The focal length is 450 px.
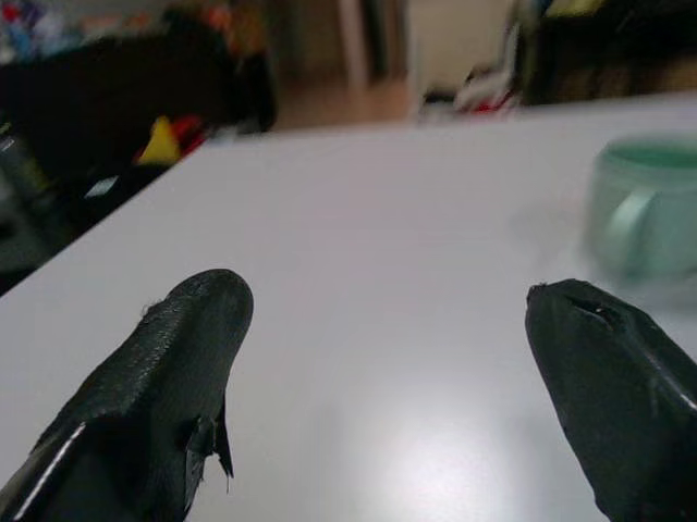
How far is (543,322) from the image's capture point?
0.314ft

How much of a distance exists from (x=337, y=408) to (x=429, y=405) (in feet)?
0.175

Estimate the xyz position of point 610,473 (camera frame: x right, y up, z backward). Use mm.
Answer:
(42, -35, -73)

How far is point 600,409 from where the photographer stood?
0.241ft

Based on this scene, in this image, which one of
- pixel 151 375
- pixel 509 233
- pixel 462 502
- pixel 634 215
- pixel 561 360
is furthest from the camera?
pixel 509 233

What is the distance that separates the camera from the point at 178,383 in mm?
67

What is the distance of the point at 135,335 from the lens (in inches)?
2.79

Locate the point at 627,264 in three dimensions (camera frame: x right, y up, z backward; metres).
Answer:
(0.194, -0.002, -0.313)

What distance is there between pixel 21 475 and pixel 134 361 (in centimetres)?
1.8

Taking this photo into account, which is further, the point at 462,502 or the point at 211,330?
the point at 462,502

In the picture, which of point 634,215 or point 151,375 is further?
point 634,215

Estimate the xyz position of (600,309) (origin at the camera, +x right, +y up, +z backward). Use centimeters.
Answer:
(4.6, -0.9, -8.2)

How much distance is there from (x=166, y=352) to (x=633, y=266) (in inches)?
13.10

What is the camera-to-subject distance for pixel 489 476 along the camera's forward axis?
21.3cm

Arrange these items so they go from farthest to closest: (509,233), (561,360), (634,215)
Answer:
(509,233) → (634,215) → (561,360)

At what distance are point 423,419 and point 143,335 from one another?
20.4 centimetres

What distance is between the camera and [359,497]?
0.704 ft

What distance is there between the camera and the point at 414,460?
0.744 ft

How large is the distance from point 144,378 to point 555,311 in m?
0.077

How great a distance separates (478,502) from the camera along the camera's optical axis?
20.3cm

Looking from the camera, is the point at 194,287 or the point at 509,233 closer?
the point at 194,287

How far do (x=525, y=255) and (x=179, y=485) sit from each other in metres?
0.330

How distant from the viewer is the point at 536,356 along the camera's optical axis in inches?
3.81
